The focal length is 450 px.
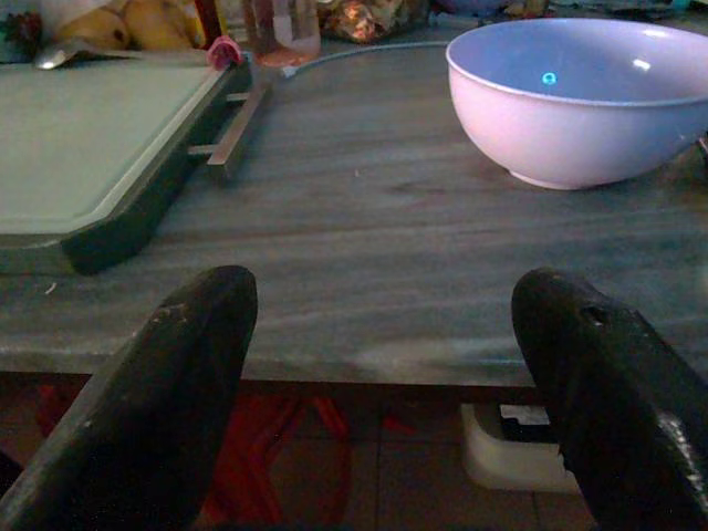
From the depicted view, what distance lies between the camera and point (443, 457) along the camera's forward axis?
845mm

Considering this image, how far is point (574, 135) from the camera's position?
0.662 feet

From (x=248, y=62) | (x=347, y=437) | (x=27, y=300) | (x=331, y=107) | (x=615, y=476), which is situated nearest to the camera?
(x=615, y=476)

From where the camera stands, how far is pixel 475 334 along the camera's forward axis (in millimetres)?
174

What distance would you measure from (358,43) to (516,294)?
465 millimetres

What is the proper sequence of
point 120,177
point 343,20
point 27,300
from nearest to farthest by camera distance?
point 27,300 < point 120,177 < point 343,20

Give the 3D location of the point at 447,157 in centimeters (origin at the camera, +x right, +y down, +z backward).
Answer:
(5.5, -6.6, -27.1)

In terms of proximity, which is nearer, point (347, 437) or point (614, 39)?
point (614, 39)

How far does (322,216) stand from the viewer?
23.3 centimetres

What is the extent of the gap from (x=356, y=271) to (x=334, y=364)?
0.046 m

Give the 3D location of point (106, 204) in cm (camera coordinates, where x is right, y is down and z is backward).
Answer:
(-12.3, -3.1, -21.8)

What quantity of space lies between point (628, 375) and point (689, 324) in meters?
0.145

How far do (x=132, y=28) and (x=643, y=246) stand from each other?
48.7 centimetres

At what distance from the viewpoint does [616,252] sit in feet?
0.670

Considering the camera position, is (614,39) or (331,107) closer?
(614,39)

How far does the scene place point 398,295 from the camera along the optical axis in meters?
0.189

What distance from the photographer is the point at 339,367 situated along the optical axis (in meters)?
0.173

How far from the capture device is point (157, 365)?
0.062 m

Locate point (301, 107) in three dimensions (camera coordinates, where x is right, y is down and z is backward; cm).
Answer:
(-4.2, -11.8, -33.2)

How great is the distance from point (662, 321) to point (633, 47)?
0.179 metres

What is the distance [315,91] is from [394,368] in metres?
0.262

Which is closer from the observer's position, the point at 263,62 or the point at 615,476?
the point at 615,476

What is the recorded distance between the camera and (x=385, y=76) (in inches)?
14.94
